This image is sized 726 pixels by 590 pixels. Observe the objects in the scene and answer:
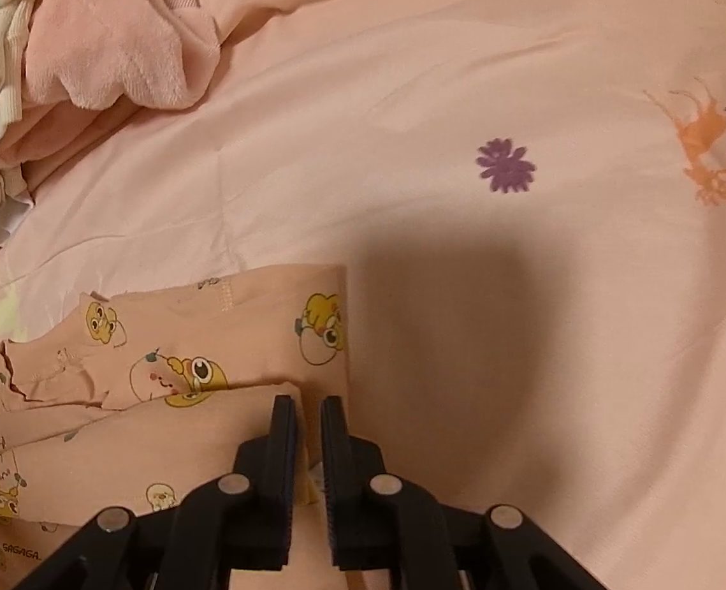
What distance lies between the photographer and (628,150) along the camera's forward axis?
14.2 cm

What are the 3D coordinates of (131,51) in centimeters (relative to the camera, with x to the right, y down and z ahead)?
(-10.4, -11.8, 13.4)

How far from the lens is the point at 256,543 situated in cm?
6.3

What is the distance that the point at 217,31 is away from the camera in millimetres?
189

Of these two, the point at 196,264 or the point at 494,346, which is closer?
the point at 494,346

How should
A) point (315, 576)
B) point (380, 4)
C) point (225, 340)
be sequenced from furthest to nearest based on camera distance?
point (380, 4) > point (225, 340) > point (315, 576)

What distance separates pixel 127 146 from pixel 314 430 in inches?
7.24

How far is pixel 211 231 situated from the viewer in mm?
174

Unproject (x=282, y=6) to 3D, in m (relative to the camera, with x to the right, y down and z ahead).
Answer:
(-0.043, -0.184, 0.196)

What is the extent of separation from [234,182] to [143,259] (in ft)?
0.211

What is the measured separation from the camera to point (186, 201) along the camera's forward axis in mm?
181

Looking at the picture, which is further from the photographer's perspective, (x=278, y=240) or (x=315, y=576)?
(x=278, y=240)

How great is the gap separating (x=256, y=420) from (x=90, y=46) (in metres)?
0.184

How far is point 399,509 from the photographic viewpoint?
0.069 meters

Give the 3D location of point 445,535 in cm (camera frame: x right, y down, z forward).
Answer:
(1.7, 4.4, 6.2)

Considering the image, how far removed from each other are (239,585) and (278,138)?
202mm

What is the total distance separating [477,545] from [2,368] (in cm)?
31.0

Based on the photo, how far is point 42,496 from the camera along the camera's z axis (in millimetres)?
128

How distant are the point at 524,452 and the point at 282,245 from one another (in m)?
0.129

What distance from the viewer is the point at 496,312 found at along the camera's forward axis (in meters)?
0.141

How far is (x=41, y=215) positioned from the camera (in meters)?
0.195

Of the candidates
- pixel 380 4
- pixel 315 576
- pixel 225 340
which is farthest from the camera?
pixel 380 4
